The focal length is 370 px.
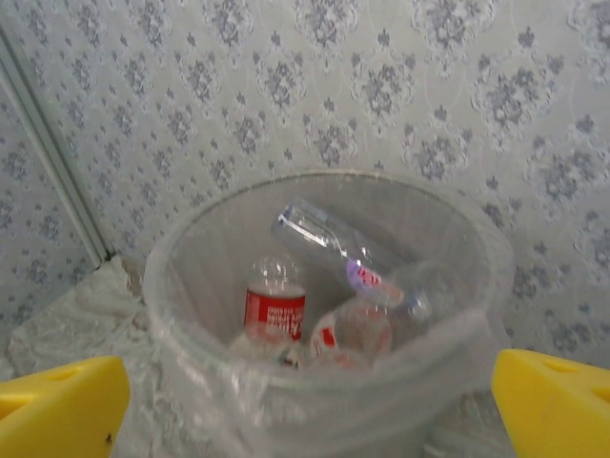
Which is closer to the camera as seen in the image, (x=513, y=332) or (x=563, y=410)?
(x=563, y=410)

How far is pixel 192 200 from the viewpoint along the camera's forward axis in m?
0.597

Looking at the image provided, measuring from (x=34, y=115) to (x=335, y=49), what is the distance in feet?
1.845

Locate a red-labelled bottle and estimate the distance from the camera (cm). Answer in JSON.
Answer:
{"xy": [275, 310], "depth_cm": 38.4}

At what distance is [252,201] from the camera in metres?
0.390

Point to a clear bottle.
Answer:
[348,259]

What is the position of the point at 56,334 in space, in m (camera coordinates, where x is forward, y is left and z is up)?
(0.609, 0.412, -0.173)

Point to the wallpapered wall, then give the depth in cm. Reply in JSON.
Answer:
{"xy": [401, 76], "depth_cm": 35.2}

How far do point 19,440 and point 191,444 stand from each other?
1.502ft

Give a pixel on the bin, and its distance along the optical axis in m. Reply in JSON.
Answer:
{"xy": [324, 181], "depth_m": 0.406}

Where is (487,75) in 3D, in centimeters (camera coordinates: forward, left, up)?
(31.9, -15.7, 13.3)

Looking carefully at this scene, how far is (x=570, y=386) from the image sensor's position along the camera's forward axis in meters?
0.069

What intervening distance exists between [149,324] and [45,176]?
13.68 inches

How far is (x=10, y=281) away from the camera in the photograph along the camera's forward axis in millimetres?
669

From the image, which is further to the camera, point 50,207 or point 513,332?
point 50,207

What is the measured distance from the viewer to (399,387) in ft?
0.653

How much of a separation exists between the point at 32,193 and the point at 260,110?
504 mm

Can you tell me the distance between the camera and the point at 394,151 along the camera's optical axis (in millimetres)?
396

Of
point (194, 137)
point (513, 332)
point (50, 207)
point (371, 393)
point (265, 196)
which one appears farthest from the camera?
point (50, 207)

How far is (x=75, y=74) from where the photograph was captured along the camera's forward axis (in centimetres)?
56.1

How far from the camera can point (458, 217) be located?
0.321 m
